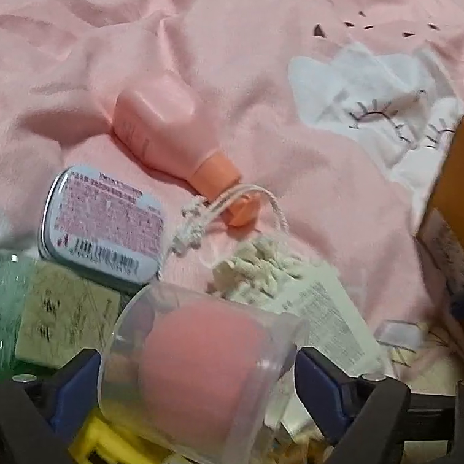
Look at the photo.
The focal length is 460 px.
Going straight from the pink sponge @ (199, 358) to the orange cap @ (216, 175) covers 14.5 centimetres.
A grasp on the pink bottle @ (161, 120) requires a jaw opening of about 4.5 centimetres.
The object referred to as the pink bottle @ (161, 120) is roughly 8.3 centimetres long.
